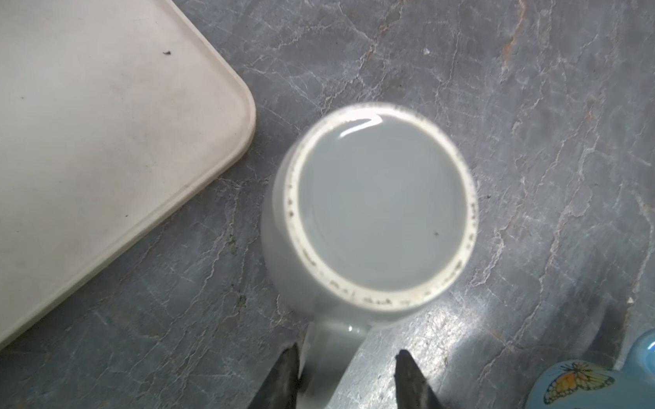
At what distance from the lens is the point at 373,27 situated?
0.207 m

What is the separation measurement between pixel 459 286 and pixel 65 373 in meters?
0.222

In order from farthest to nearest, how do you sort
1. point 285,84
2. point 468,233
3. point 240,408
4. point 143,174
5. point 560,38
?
point 560,38
point 285,84
point 143,174
point 240,408
point 468,233

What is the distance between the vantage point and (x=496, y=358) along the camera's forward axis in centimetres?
15.8

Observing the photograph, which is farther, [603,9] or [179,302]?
[603,9]

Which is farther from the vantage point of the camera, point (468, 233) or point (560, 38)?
point (560, 38)

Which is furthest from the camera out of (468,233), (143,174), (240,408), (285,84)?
(285,84)

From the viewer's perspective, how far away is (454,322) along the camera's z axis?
160 mm

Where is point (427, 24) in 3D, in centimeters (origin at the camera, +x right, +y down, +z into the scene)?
(8.4, -14.0, 21.3)

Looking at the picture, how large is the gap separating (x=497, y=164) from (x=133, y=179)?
24.3 cm

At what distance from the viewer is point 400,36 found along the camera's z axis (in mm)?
208

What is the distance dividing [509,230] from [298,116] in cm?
16.8

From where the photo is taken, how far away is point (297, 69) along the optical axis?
7.56 inches

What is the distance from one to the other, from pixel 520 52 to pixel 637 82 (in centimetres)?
12.3

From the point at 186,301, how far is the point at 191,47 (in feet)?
0.496

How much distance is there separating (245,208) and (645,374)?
0.849 ft

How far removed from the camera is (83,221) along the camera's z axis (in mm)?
154

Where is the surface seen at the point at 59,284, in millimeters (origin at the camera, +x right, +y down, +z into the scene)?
(-137, 39, 146)

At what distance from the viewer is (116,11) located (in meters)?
0.185

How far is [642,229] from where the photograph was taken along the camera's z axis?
188 mm

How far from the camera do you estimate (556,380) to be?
147mm

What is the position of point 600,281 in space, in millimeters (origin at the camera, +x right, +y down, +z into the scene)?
(202, 54, 175)

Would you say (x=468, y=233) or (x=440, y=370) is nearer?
(x=468, y=233)
